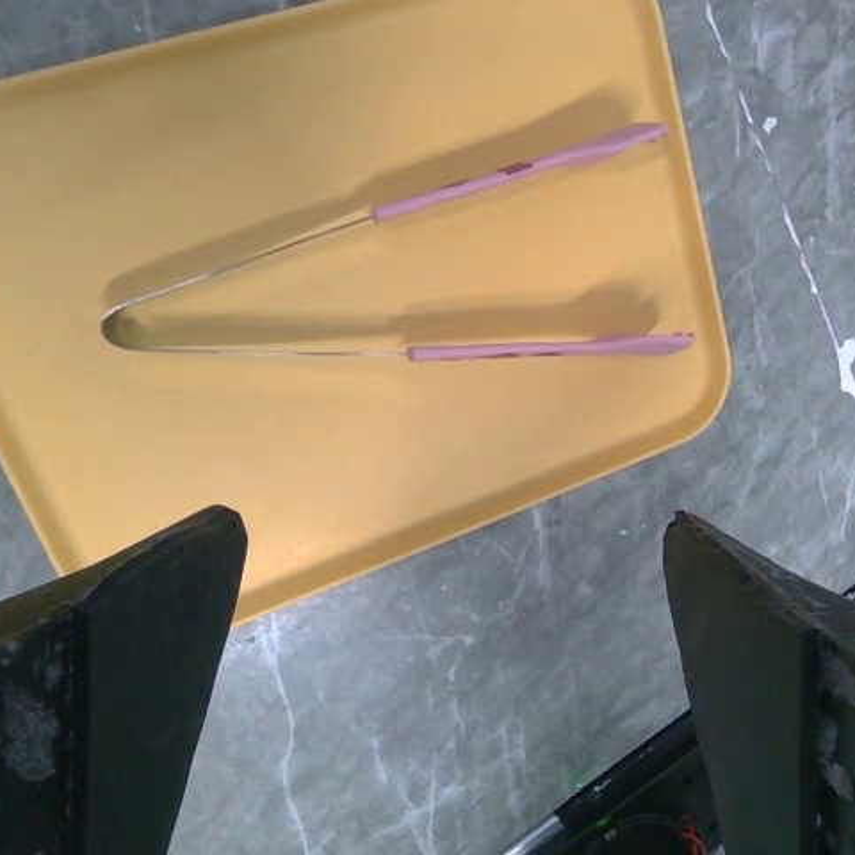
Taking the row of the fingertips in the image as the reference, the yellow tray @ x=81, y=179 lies above it.
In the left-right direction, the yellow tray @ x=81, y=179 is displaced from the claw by 14.4 centimeters left.
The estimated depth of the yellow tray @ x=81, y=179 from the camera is 28.4 centimeters.
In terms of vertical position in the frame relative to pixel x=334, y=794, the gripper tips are further up.
